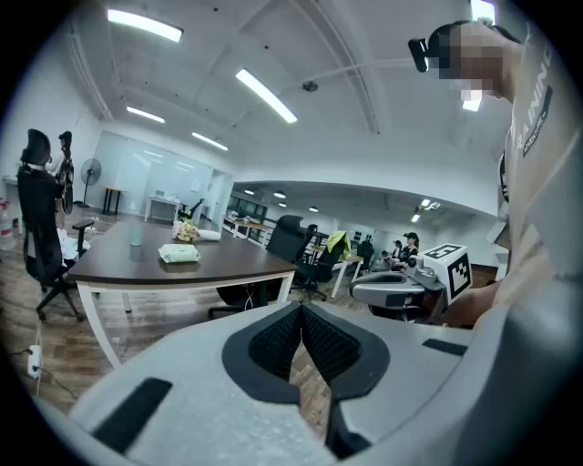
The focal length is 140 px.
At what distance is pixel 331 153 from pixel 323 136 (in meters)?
0.578

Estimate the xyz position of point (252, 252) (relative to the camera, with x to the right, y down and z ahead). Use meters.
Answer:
(-0.345, 0.158, 1.076)

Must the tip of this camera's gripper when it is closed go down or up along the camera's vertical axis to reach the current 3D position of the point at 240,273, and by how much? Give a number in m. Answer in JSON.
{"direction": "down", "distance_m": 0.154}

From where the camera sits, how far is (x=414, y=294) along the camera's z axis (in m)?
0.143

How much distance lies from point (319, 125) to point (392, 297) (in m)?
3.780

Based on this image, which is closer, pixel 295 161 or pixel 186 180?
pixel 295 161

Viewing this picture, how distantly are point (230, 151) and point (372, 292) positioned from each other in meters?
6.498

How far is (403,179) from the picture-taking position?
6.415 ft

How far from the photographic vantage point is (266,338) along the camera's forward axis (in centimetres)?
6.5

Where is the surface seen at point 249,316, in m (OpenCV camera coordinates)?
(-0.030, 0.054, 0.079)

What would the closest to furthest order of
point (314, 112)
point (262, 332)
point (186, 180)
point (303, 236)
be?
point (262, 332), point (303, 236), point (314, 112), point (186, 180)

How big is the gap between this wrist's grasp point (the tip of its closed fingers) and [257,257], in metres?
0.945

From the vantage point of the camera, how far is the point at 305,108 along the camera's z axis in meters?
2.406

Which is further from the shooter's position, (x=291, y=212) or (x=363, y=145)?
(x=291, y=212)

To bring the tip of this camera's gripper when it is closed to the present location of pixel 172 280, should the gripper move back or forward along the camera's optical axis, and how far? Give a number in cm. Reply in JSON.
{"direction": "forward", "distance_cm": 29.3}

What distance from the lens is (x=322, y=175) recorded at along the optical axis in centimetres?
294.9

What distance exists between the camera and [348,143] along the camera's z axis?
8.469ft

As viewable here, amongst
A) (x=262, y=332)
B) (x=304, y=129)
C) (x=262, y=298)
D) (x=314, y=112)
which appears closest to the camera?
(x=262, y=332)

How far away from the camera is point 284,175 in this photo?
364.8 cm

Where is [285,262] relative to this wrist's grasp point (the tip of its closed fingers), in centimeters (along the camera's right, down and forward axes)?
(-8.8, 18.3, 97.0)

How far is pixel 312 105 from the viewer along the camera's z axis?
7.394 ft

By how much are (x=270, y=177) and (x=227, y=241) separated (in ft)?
11.079

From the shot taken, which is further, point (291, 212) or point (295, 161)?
point (291, 212)

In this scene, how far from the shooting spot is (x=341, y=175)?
2.673m

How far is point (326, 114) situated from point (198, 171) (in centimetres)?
476.4

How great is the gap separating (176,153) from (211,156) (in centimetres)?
134.7

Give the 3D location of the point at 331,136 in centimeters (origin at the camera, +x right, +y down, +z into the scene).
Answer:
(83.7, -227.3, 281.6)
